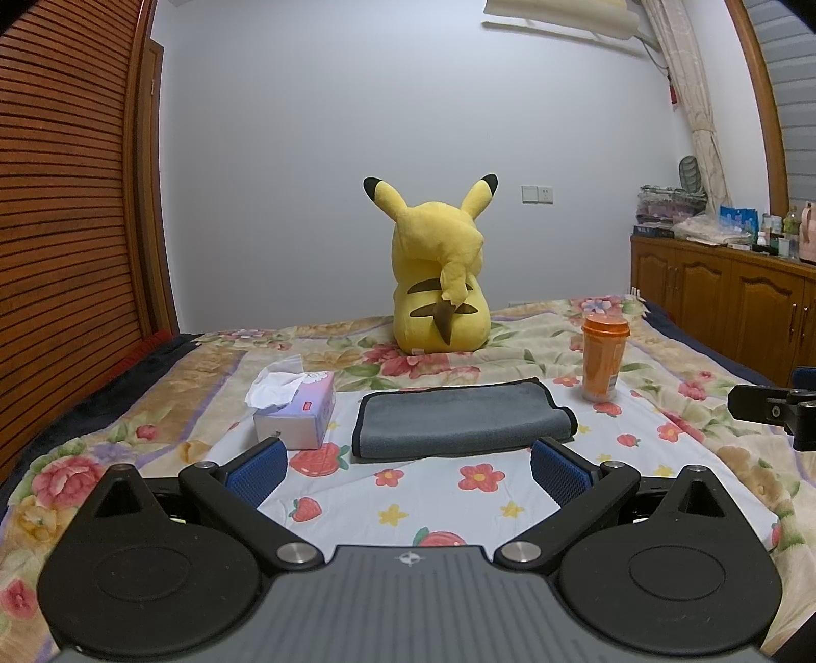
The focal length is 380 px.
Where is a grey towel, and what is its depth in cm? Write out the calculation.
Location: (459, 421)
Edges: (353, 430), (572, 410)
Size in pixels = √((572 − 353)² + (430 − 410)²) = 220 px
True size ≈ 30.8 cm
Depth = focal length × true size / size in pixels = 380 × 30.8 / 220 = 53.2 cm
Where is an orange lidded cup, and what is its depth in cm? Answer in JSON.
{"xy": [605, 357], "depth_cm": 55.9}
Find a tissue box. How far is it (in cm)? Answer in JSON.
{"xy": [299, 413], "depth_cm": 49.3}
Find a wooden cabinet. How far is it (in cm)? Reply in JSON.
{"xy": [735, 301], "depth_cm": 113.0}
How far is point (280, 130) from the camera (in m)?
1.591
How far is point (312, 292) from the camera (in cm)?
189.1
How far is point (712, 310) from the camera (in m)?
1.286
